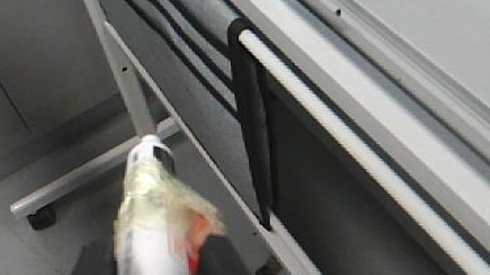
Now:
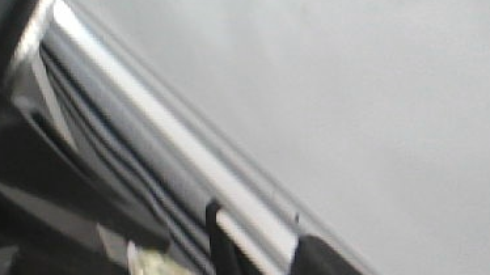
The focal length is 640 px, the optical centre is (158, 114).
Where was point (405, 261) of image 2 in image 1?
[471, 44]
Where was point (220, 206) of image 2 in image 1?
[245, 23]
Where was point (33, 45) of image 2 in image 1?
moved
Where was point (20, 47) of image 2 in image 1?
moved
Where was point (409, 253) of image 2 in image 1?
[479, 32]
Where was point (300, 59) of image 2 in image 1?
out of view
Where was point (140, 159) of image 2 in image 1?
out of view
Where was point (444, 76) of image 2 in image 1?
out of view
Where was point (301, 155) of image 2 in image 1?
out of view
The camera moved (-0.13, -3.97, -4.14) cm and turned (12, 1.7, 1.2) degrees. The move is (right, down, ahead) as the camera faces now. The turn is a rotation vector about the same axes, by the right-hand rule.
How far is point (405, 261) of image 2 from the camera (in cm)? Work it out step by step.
Match in image 1: (471, 44)
Lens distortion: small
Without the rotation = (471, 44) rotated by (-12, -1.7, -1.2) degrees = (447, 172)
Shift in y = 172 − 261 = -89 px
Pixels from centre = 172 − 114 = 58 px
Depth = (focal length × move down − pixels from centre × move ahead) ÷ shift = (640 × (-3.97) − 58 × (-4.14)) ÷ (-89) = (-2540.8 − (-240.12)) ÷ (-89) = -2300.68 ÷ (-89) = 25.9 cm
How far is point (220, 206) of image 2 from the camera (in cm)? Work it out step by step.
Match in image 1: (245, 23)
Lens distortion: small
Without the rotation = (245, 23) rotated by (-12, -1.7, -1.2) degrees = (225, 156)
Shift in y = 156 − 206 = -50 px
Pixels from centre = 156 − 114 = 42 px
Depth = (focal length × move down − pixels from centre × move ahead) ÷ shift = (640 × (-3.97) − 42 × (-4.14)) ÷ (-50) = (-2540.8 − (-173.88)) ÷ (-50) = -2366.92 ÷ (-50) = 47.3 cm
